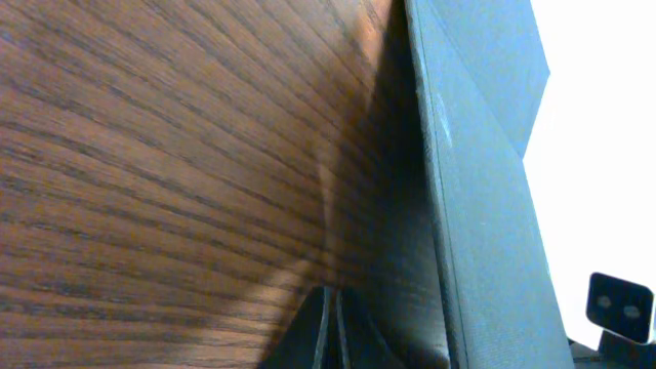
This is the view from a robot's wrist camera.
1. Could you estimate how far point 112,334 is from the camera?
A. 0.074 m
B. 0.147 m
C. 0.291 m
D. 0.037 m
A
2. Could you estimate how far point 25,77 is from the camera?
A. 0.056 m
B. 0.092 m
A
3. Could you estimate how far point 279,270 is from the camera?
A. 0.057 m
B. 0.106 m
B
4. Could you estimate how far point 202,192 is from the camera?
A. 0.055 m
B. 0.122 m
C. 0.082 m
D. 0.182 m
C
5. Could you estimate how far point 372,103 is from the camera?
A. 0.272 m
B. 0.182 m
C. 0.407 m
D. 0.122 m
D
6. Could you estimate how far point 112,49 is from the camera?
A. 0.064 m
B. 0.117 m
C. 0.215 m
A
